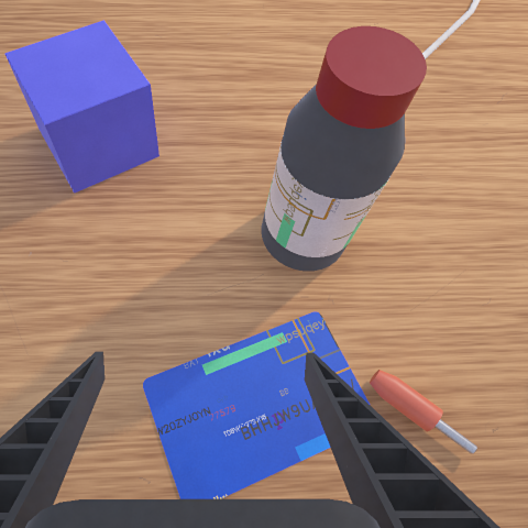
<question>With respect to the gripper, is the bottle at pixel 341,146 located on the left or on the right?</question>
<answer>For the bottle at pixel 341,146, it's right.</answer>
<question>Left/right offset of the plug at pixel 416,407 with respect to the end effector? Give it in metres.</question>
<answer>Estimate: 0.084 metres to the right.</answer>
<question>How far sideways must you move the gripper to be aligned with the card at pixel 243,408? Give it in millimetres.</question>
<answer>I'd say 16 millimetres to the right.</answer>
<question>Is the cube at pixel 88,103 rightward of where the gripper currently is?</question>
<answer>nope</answer>
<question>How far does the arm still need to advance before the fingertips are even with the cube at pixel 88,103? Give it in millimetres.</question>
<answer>70 millimetres ahead.</answer>
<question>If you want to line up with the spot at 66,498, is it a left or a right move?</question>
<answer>Left for the spot at 66,498.</answer>
